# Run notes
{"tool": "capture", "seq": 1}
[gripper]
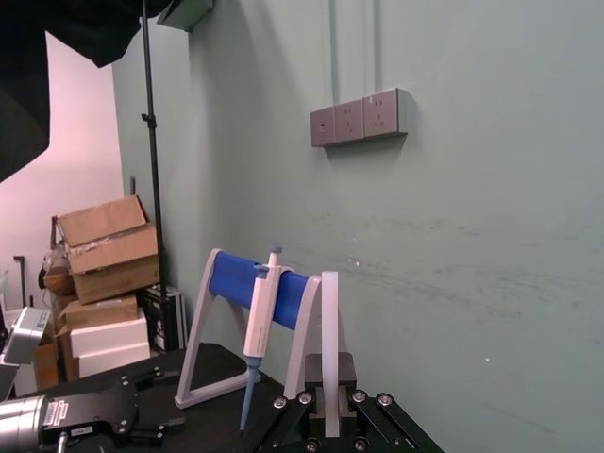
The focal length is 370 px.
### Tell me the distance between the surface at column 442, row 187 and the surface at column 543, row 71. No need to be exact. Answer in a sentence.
The surface at column 442, row 187 and the surface at column 543, row 71 sit about 242 millimeters from each other.

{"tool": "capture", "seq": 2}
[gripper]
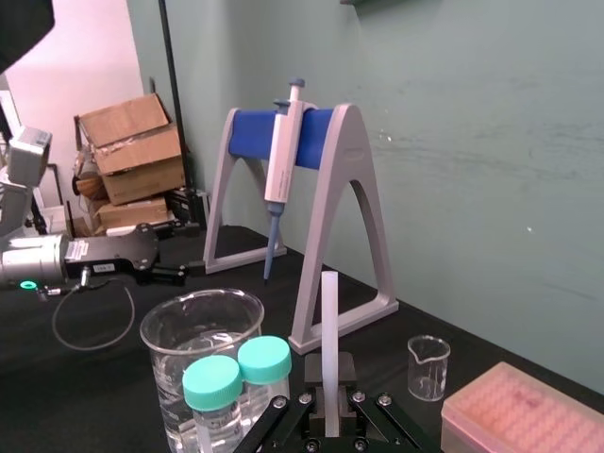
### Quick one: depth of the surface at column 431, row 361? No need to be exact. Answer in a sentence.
From the look of it, the surface at column 431, row 361 is 339 millimeters from the camera.

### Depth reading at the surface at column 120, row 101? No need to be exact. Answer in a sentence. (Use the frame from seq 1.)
Measured from the camera, the surface at column 120, row 101 is 2292 millimeters away.

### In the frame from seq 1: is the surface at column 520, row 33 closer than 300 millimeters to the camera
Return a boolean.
false

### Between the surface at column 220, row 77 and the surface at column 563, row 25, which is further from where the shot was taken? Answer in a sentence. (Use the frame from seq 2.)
Of the surface at column 563, row 25 and the surface at column 220, row 77, the one with the larger depth is the surface at column 220, row 77.

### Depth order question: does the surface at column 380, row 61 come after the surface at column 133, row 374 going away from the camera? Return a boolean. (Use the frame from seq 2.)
true

